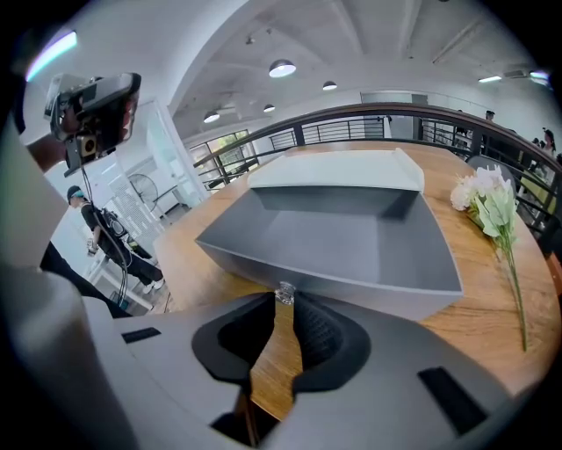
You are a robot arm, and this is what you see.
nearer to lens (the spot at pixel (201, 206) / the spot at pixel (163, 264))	the spot at pixel (163, 264)
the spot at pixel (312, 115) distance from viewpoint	0.80 m
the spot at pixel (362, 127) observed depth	4.94 m
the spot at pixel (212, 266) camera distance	0.21 m
